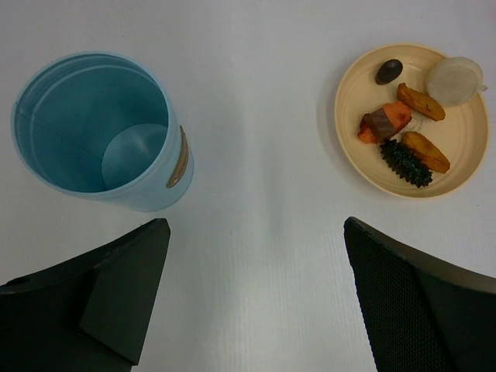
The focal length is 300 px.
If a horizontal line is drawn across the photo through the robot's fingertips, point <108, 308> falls below it.
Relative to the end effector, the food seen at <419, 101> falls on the right.
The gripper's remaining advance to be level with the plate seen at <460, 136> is 221 millimetres.
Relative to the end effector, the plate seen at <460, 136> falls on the right.
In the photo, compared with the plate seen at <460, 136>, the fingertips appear lower.
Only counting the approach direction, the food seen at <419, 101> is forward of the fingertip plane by 238 millimetres.
